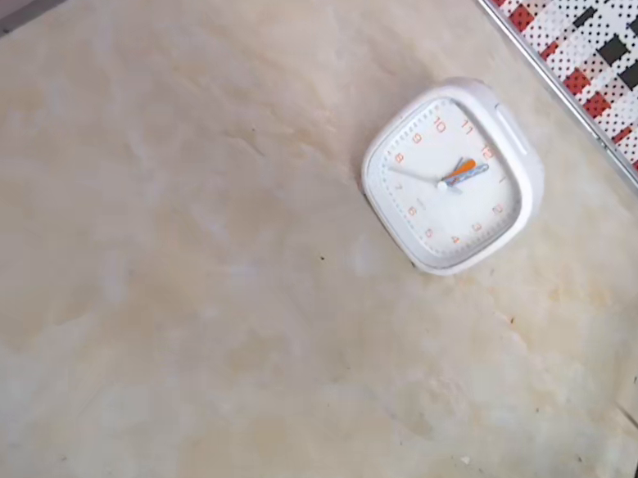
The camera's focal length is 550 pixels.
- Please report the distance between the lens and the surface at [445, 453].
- 31.0 centimetres.
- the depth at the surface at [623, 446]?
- 37.4 centimetres.
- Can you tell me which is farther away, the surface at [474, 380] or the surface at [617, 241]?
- The surface at [617, 241].
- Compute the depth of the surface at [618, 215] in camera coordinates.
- 47.1 centimetres.
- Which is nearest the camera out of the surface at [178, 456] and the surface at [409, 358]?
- The surface at [178, 456].
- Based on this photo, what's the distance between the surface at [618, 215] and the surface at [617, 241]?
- 2.7 centimetres.
